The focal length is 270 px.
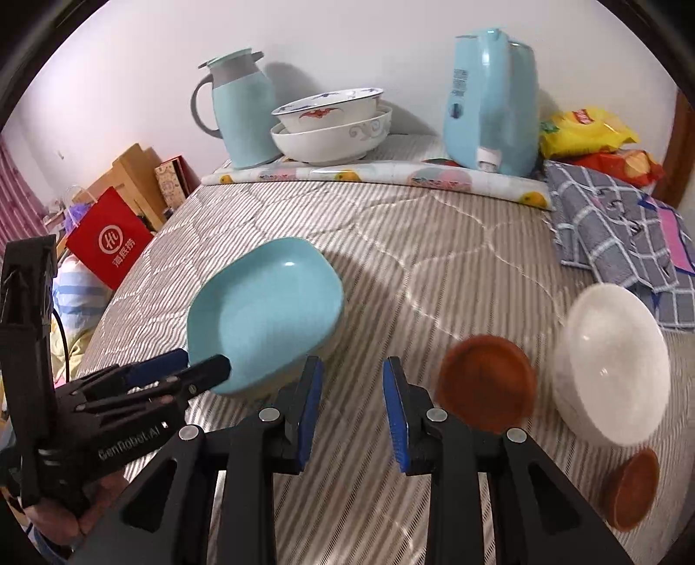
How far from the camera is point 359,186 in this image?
0.343 metres

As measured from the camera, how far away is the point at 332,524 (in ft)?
0.453

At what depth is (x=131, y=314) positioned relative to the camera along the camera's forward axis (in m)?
0.299

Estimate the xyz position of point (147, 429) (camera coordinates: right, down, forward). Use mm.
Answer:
(-87, 56, 78)

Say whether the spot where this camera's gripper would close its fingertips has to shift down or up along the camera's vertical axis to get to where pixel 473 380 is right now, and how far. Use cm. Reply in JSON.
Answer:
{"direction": "down", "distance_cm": 2.3}

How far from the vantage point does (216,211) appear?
39.2 centimetres

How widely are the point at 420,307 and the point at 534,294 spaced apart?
0.113 m

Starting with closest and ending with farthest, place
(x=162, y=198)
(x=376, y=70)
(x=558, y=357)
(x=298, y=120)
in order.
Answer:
(x=558, y=357)
(x=298, y=120)
(x=376, y=70)
(x=162, y=198)

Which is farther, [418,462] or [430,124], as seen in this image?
[430,124]

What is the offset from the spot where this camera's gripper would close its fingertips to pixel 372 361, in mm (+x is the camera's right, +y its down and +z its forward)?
(14, 15, 78)

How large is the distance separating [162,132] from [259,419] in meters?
0.952

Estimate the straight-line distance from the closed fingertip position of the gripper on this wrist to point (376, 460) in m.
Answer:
0.087

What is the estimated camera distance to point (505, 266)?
9.15 inches

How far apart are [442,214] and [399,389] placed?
24.9cm

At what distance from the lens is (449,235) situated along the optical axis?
0.874 ft

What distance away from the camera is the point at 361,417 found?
0.183 meters

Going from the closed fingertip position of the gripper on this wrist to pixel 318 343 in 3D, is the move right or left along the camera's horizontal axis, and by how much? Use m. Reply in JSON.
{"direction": "left", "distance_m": 0.023}

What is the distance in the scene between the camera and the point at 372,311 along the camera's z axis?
23.2 centimetres

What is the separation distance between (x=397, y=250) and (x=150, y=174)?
0.932 metres

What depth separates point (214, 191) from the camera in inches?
17.25

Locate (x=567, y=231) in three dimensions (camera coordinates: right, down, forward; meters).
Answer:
(0.225, -0.068, 0.208)

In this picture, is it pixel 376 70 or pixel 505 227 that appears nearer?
pixel 505 227

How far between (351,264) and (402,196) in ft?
0.403

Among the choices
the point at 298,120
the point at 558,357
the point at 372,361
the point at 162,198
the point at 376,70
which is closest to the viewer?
the point at 558,357

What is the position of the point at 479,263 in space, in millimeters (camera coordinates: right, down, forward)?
(123, -32, 240)

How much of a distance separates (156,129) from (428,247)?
91.9 cm

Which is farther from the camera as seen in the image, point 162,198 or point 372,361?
point 162,198
